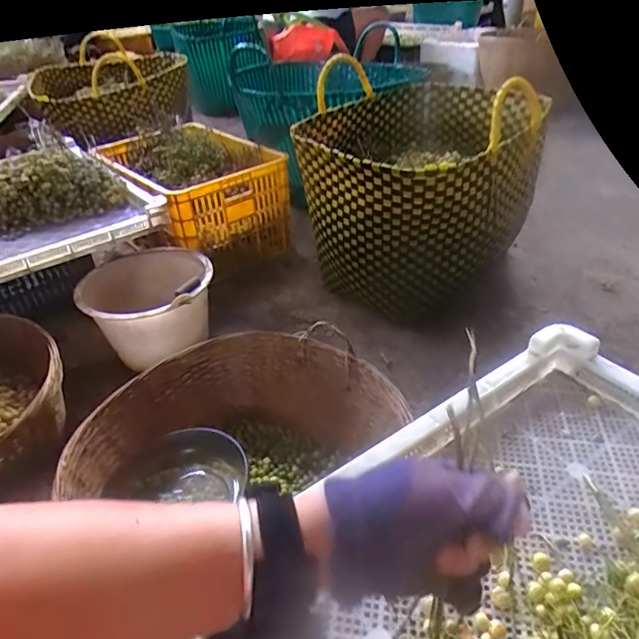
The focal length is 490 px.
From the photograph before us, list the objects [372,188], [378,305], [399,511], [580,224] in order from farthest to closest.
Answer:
1. [580,224]
2. [378,305]
3. [372,188]
4. [399,511]

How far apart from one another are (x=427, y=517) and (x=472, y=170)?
0.880 metres

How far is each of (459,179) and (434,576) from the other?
86.1 cm

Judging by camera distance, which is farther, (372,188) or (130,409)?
(372,188)

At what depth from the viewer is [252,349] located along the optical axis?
947 millimetres

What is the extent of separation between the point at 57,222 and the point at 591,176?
179.7 centimetres

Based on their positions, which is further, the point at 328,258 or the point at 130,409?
the point at 328,258

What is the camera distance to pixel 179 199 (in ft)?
4.009

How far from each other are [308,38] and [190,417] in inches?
79.99

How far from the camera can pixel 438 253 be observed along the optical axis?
44.38 inches

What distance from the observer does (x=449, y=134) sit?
4.929 feet

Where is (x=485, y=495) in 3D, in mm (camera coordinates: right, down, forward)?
(98, 104, 291)

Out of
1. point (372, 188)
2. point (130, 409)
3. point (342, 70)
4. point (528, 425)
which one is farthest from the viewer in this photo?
point (342, 70)

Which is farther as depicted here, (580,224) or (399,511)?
(580,224)

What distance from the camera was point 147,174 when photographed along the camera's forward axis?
1.491 m

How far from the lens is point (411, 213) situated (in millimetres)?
1041

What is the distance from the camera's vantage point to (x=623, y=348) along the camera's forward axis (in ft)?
3.763

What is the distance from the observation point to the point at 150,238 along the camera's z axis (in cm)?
127.3

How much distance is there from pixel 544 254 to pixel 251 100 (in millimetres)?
1027

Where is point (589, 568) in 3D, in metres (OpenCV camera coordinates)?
(0.256, 0.236, 0.467)

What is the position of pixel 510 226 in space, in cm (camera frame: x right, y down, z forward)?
(47.6, -23.2, 122.7)

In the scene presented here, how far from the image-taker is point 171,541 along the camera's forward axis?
0.898ft

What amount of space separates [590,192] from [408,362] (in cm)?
113.4
